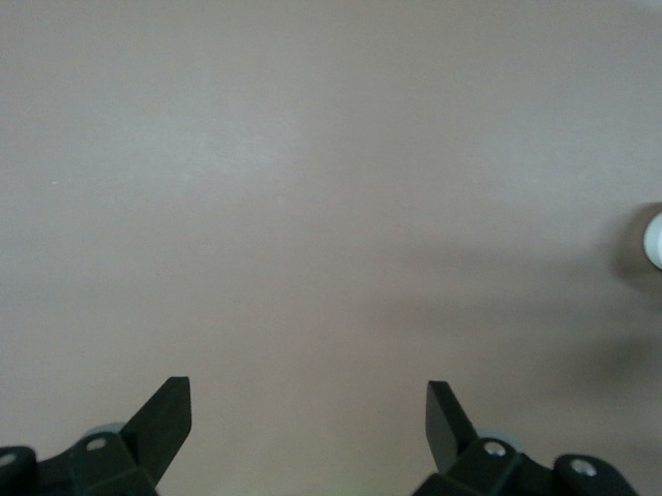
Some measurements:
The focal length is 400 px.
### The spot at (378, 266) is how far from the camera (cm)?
60.5cm.

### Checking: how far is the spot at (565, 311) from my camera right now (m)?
0.608m.

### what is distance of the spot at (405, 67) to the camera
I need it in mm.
569mm.

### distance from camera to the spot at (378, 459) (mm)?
645mm.

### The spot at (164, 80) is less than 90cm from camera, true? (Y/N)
Y.

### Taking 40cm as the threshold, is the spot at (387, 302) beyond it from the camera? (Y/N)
Y.

